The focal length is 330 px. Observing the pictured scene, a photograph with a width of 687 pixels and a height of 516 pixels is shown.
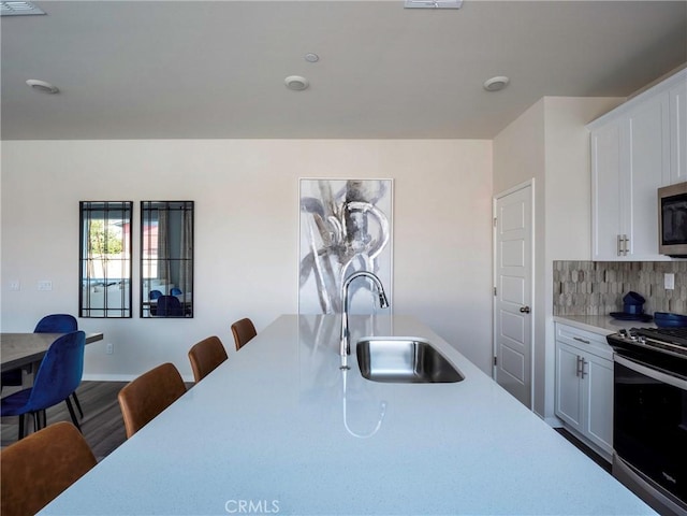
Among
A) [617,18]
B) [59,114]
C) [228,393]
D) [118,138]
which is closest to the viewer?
[228,393]

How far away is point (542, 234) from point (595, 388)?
1.19 m

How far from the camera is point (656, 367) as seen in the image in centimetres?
166

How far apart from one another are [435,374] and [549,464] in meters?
0.95

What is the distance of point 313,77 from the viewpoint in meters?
2.45

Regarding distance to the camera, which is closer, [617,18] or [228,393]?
[228,393]

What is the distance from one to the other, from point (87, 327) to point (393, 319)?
11.6 ft

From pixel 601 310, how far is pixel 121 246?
15.6 feet

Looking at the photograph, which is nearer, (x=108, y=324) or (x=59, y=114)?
(x=59, y=114)

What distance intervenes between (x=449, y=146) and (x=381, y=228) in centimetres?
120

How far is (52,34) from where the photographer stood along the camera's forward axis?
6.53 ft

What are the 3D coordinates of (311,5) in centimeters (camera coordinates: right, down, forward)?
(-17, -136, 176)

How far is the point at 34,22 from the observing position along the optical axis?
187 cm

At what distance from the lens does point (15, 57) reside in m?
2.21

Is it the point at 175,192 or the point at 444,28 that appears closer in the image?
the point at 444,28

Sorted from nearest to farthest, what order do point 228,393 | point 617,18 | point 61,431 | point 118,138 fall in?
point 61,431, point 228,393, point 617,18, point 118,138

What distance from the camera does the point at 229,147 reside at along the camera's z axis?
3.70 m

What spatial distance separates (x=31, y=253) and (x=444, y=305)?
4.73 m

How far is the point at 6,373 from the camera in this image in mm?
2346

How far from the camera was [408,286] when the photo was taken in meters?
3.63

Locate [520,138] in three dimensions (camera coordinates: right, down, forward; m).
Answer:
(1.66, -1.13, 3.06)

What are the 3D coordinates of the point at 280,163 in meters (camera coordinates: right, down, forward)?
(-0.71, -1.06, 3.69)

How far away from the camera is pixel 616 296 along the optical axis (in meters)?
2.69
